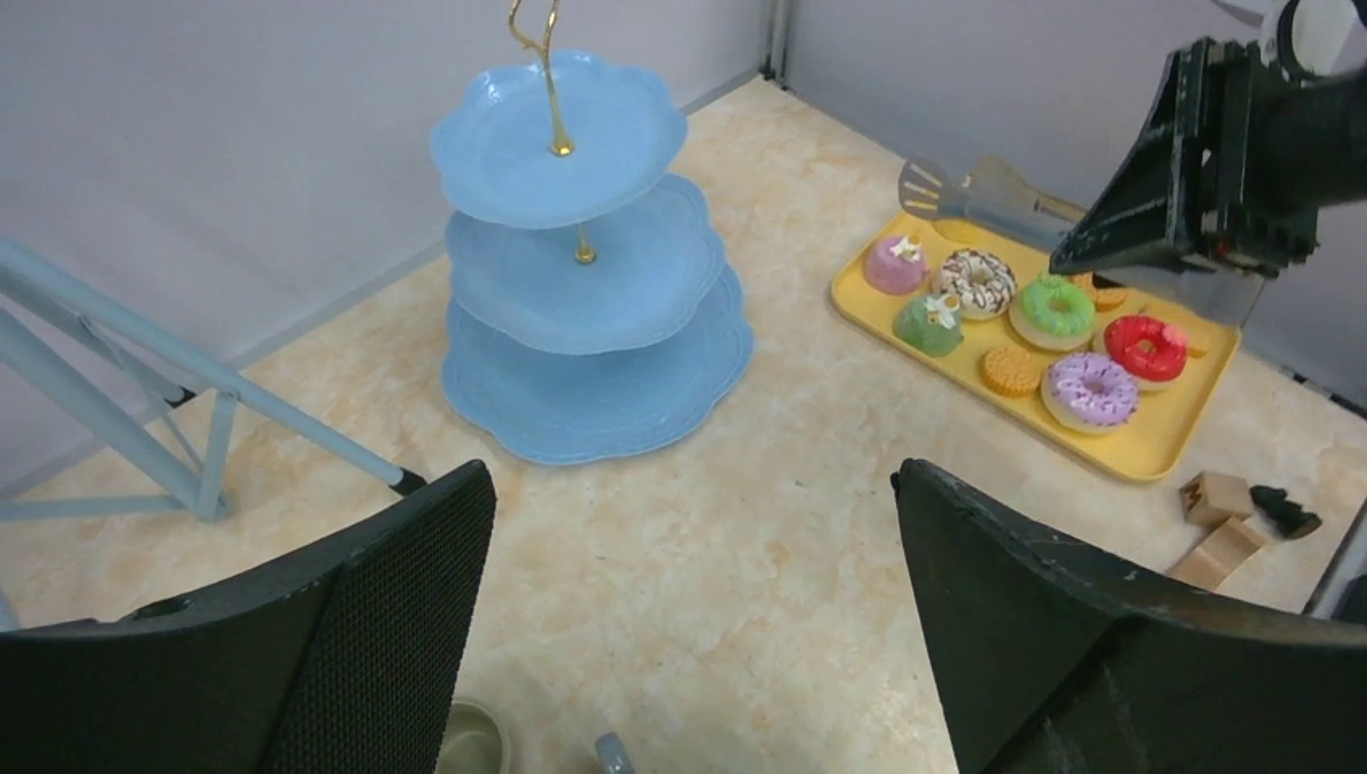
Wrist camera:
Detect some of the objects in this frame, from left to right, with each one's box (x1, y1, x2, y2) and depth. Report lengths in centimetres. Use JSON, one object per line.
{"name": "blue three-tier stand", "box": [430, 52, 753, 464], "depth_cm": 49.1}
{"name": "yellow tray", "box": [830, 214, 1240, 482], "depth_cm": 54.6}
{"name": "pink pastry", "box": [862, 235, 929, 295], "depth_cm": 62.1}
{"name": "green pastry", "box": [893, 293, 964, 358], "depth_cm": 57.7}
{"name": "chocolate drizzled white donut", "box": [933, 248, 1017, 319], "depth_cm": 60.1}
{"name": "round orange cookie", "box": [980, 345, 1043, 398], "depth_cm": 57.2}
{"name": "purple donut", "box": [1045, 352, 1140, 429], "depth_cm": 55.0}
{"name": "red donut", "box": [1095, 314, 1188, 390], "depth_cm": 56.5}
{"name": "wooden block", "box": [1167, 518, 1265, 592], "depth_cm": 48.1}
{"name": "wooden block", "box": [1180, 471, 1254, 527], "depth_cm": 48.8}

